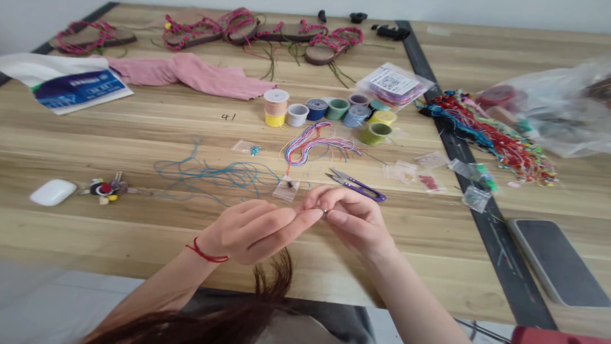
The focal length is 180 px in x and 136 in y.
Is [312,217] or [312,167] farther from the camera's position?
[312,167]

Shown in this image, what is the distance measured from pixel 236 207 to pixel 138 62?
2.098 ft

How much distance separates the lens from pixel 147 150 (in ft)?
1.03

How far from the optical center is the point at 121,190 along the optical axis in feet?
0.86

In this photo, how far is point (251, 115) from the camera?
1.378 ft

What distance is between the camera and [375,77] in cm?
38.1

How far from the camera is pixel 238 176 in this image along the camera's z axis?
325 millimetres

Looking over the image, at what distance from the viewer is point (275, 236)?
0.12m

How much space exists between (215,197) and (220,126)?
221 mm

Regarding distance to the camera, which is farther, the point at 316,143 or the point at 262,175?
the point at 316,143

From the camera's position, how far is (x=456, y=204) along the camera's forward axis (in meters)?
0.39

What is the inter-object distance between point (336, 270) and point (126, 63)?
2.645ft

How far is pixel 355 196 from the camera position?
200 millimetres

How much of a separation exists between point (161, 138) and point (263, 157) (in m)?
0.24

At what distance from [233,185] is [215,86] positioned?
0.36 meters

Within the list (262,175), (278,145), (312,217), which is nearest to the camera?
(312,217)

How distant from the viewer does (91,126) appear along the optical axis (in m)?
0.32

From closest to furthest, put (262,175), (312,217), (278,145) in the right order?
(312,217)
(262,175)
(278,145)

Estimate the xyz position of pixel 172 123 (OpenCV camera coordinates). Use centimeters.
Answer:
(-31.0, -15.0, 36.3)

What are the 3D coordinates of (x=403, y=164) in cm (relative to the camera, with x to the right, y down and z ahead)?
(19.5, -2.0, 41.5)

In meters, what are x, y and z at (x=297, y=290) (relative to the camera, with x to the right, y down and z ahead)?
(-0.012, 0.219, 0.238)

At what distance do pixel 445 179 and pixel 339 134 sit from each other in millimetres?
238

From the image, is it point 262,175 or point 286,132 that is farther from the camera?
point 286,132
